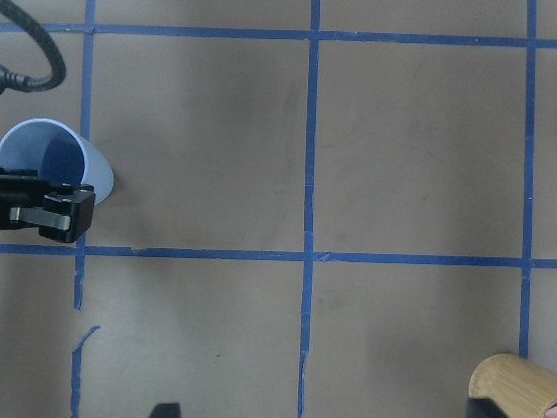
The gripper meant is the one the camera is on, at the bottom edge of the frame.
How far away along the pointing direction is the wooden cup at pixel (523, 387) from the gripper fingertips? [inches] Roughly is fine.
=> 10 in
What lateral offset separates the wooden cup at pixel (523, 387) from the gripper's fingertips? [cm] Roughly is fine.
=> right by 20 cm
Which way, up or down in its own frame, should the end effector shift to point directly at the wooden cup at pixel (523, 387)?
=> down
